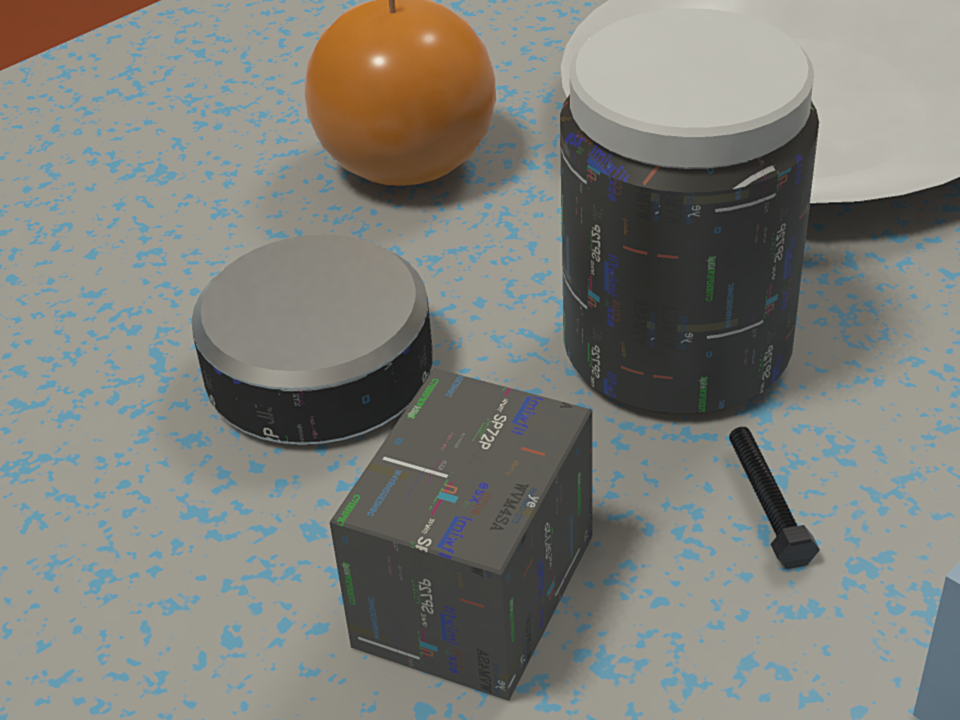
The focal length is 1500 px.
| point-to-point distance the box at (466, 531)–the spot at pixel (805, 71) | 184 mm |
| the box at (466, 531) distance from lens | 419 mm |
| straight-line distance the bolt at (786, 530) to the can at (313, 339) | 173 mm |
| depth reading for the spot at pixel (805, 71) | 476 mm |
